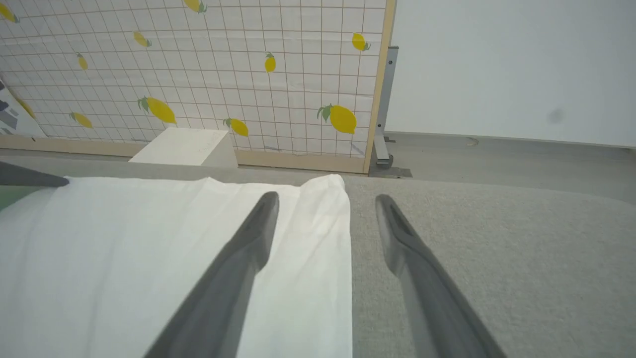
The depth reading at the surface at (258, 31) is 61.8 cm.
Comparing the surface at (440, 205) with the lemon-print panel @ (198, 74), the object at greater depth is the lemon-print panel @ (198, 74).
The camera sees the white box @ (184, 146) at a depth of 74.2 cm.
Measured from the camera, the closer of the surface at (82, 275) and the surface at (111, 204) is the surface at (82, 275).
